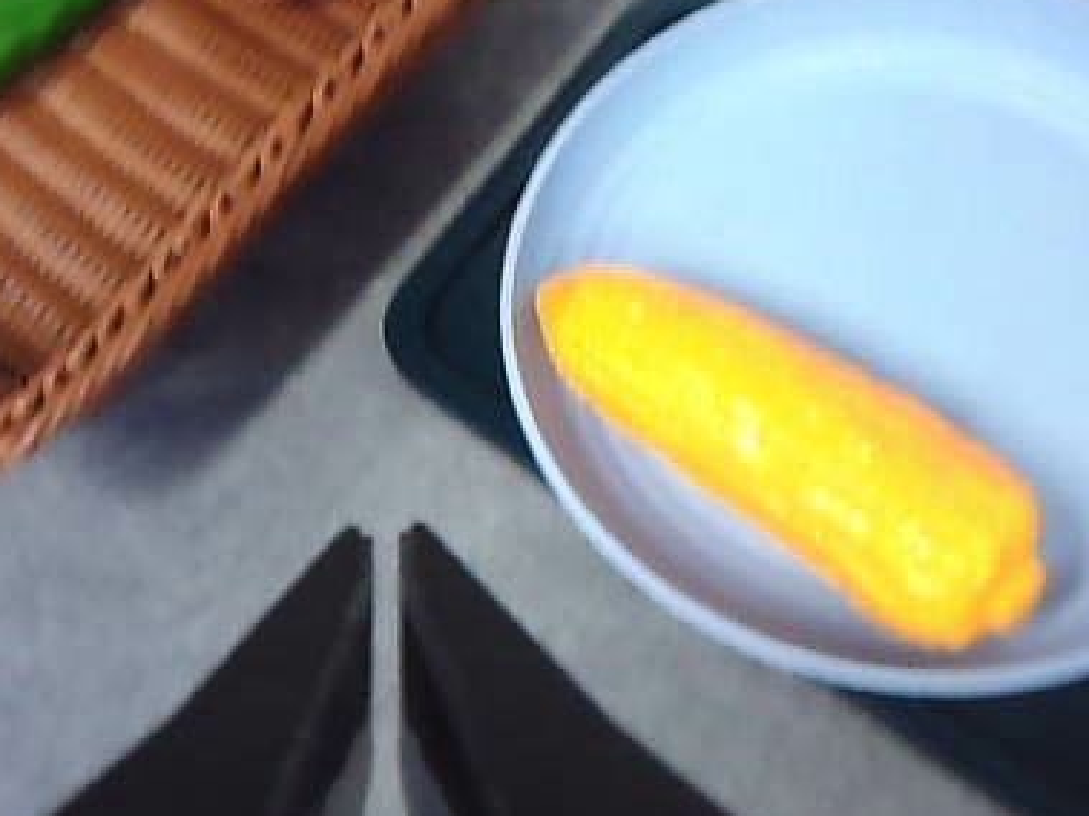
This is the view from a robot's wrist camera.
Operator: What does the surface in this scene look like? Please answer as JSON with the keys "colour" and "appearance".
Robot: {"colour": "grey", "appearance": "flat and matte"}
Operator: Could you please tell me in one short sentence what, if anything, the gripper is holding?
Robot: The gripper isn't holding anything.
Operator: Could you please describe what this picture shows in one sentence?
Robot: A closed black gripper points towards a scene with a yellow ear of corn on a pale round plate, which rests on a dark object with rounded corners, while part of a brown woven basket is visible at the upper left.
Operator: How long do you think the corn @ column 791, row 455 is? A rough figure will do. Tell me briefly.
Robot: Around 5 inches long.
